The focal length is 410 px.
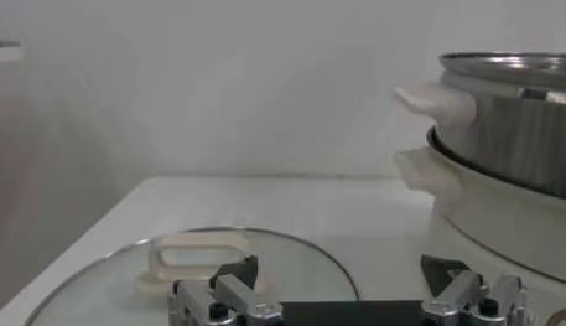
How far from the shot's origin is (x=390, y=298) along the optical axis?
1.246 ft

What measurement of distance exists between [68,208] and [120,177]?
0.12 meters

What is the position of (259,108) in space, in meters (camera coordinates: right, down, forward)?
(-0.036, -0.087, 0.663)

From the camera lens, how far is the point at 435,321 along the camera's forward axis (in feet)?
0.49

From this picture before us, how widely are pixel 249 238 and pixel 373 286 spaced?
0.16 meters

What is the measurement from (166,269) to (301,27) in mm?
417

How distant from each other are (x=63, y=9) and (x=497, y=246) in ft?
2.19

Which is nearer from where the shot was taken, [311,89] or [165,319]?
[165,319]

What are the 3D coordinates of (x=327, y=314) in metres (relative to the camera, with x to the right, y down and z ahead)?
(0.018, 0.061, 0.162)

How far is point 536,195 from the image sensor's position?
229mm

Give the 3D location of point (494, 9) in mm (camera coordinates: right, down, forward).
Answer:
(318, -231, 584)

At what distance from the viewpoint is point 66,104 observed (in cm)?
68.7

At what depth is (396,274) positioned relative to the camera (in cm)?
41.5

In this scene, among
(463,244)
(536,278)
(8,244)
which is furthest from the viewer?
(8,244)

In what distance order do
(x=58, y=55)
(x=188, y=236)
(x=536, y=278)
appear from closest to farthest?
(x=536, y=278)
(x=188, y=236)
(x=58, y=55)

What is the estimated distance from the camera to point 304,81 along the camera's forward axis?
643mm

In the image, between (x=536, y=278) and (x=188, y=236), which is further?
(x=188, y=236)

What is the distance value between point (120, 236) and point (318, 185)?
0.969 ft

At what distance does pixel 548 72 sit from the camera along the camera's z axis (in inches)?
8.70

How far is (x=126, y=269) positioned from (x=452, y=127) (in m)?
0.34

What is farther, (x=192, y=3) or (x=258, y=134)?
(x=258, y=134)

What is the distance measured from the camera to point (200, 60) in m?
0.65

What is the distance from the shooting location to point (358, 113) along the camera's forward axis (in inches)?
25.66
